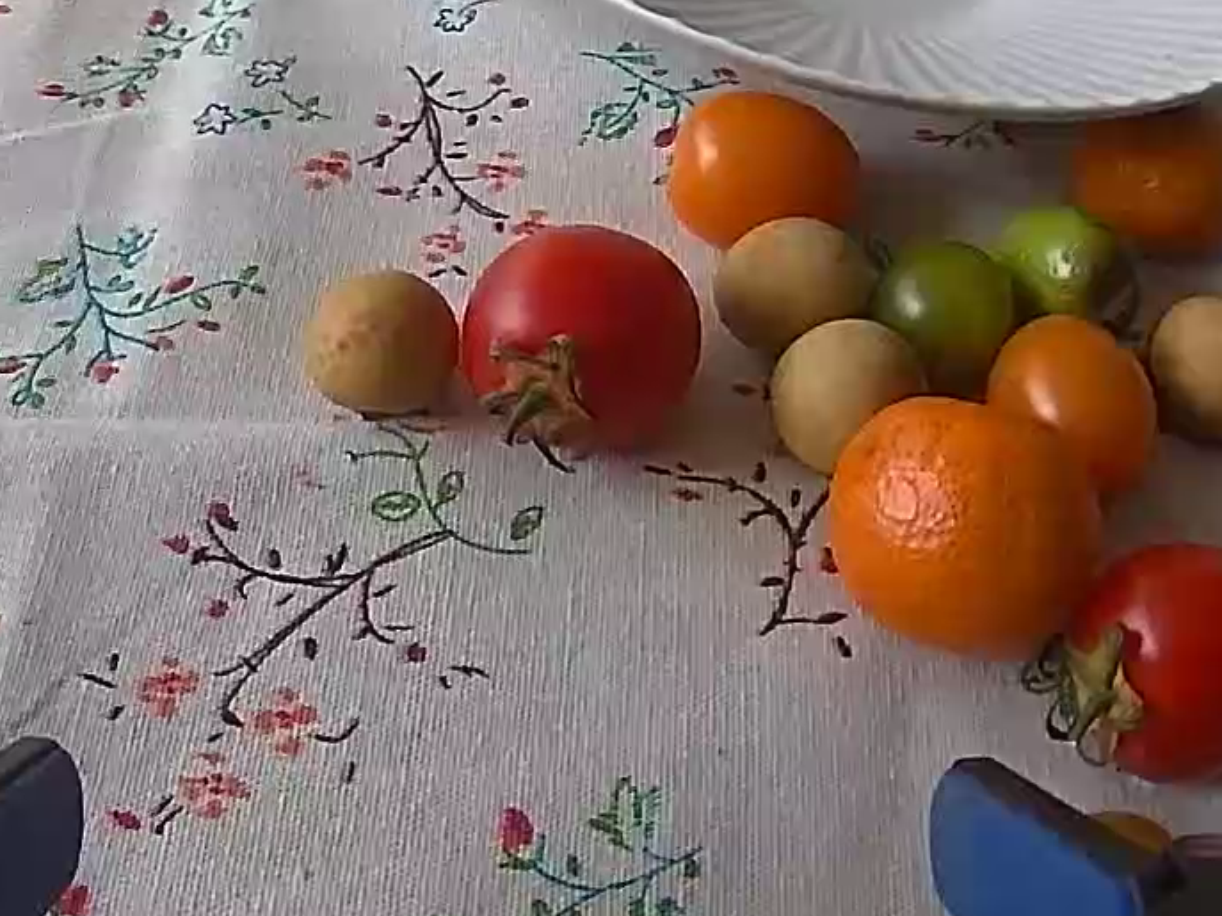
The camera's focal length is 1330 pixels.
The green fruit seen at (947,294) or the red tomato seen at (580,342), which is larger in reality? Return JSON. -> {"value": "red tomato"}
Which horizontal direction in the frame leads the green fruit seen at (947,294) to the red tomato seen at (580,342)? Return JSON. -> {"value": "left"}
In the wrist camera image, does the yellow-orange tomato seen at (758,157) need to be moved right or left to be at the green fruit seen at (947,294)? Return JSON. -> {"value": "right"}
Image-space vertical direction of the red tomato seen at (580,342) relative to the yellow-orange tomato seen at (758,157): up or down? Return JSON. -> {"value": "down"}
